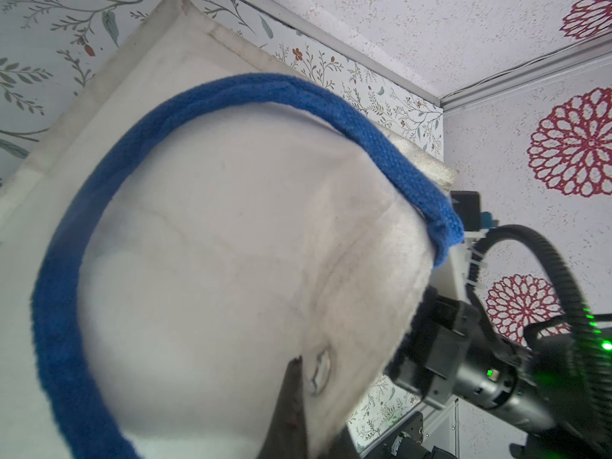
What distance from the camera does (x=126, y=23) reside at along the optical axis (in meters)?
0.274

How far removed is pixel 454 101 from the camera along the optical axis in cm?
67.6

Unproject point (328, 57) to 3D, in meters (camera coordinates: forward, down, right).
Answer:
(0.433, -0.274, 0.039)

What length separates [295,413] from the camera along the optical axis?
0.068 m

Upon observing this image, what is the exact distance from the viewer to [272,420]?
0.216ft

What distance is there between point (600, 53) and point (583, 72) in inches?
1.48

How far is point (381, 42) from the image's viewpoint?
50.0 centimetres

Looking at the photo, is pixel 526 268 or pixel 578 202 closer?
pixel 578 202

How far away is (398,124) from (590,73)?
403 mm

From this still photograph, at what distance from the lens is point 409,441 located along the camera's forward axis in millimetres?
543

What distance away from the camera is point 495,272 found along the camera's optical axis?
0.669m

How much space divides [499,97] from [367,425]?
2.609ft

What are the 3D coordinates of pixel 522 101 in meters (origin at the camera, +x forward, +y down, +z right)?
(0.612, -0.294, 0.532)

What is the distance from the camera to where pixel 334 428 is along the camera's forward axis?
0.219ft

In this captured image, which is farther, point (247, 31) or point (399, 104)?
point (399, 104)

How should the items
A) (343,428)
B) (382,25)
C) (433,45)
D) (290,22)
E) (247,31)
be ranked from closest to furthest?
(343,428) < (247,31) < (290,22) < (382,25) < (433,45)

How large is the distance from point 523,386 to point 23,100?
18.03 inches
